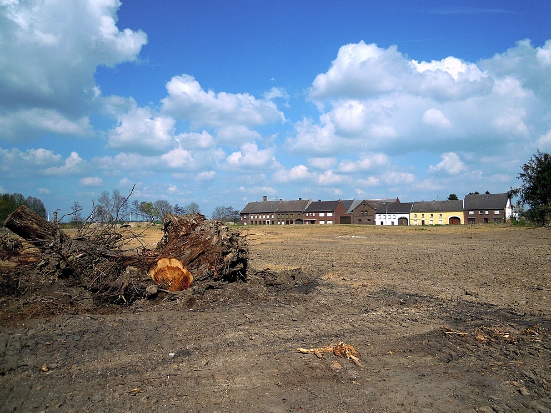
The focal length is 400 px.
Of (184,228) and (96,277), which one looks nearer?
(96,277)

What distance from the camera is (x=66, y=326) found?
6.11m

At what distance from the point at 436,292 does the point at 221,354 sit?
607 cm

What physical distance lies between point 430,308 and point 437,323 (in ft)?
3.55

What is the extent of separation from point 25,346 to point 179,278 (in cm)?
367

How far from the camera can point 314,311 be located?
7849mm

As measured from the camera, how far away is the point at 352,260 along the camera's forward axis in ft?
50.9

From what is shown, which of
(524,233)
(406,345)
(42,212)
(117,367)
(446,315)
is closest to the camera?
(117,367)

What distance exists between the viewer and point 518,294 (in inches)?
357

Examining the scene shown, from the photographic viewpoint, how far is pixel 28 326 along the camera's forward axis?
5969 mm

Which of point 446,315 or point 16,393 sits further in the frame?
point 446,315

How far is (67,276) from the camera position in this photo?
8.24m

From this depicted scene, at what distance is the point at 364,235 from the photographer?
107 feet

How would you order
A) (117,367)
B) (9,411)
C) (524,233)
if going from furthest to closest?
(524,233), (117,367), (9,411)

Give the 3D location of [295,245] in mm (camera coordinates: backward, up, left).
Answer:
(-23627, -2336, -1170)

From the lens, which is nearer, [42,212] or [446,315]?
[446,315]

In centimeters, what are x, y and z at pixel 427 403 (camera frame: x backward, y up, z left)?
(-428, -212, -163)

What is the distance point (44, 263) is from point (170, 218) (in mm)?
3498

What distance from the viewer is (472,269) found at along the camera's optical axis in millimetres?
12501

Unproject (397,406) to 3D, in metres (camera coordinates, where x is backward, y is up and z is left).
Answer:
(-4.21, -2.12, -1.30)

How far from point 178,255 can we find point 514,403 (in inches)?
275

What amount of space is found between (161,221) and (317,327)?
808 centimetres

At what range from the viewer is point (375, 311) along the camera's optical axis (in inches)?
309
